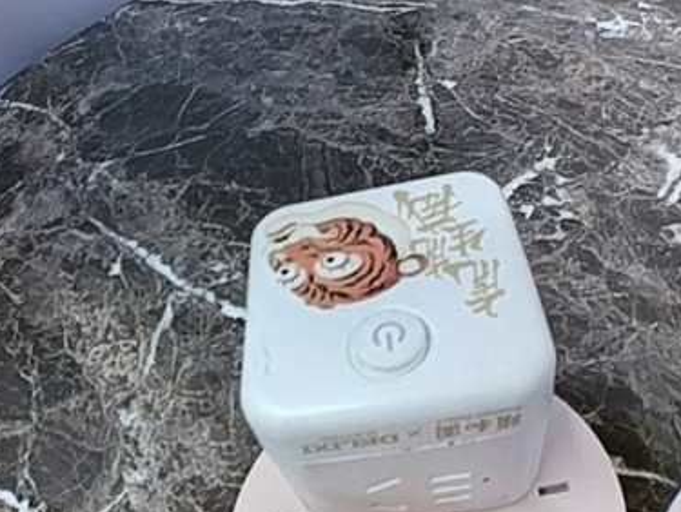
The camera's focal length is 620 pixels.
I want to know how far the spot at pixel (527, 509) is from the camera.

0.14 m

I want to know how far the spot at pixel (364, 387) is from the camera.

0.10 m

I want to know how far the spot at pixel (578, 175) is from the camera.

0.25 m

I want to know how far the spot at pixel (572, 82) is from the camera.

0.29 m

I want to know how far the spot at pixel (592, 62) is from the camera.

0.30 m

